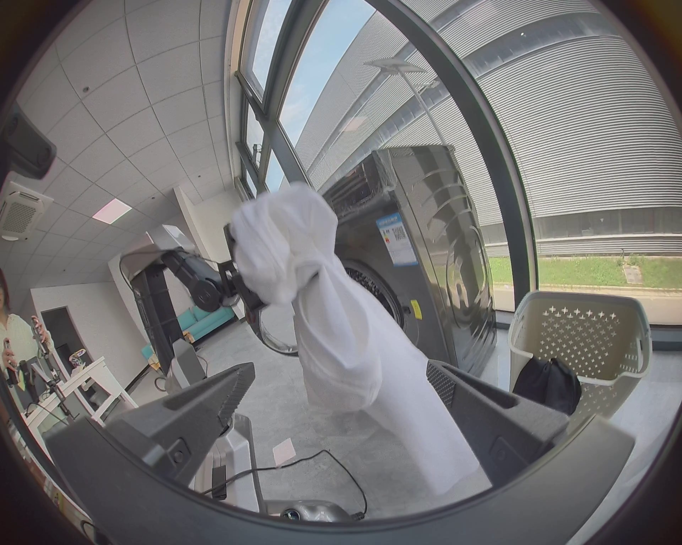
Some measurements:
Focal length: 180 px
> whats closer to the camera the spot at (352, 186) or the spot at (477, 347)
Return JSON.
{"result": "spot at (352, 186)"}
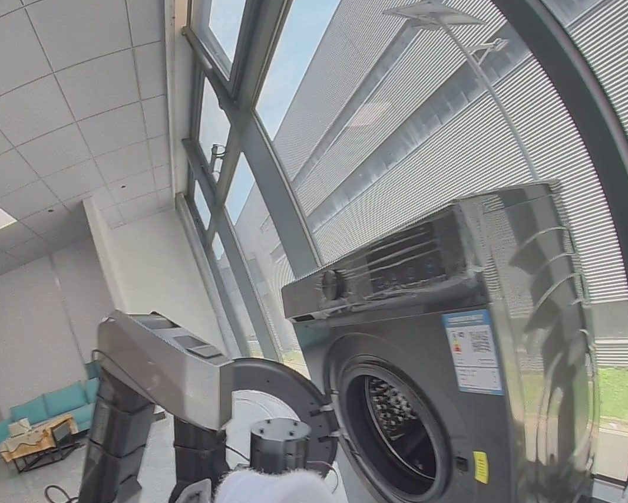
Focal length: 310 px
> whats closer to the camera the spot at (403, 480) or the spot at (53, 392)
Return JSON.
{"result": "spot at (403, 480)"}
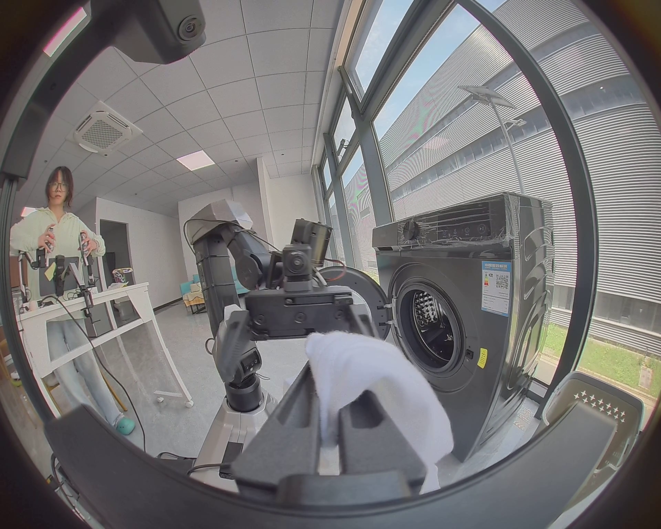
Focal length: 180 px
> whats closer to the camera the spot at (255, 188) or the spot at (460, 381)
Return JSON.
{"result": "spot at (460, 381)"}
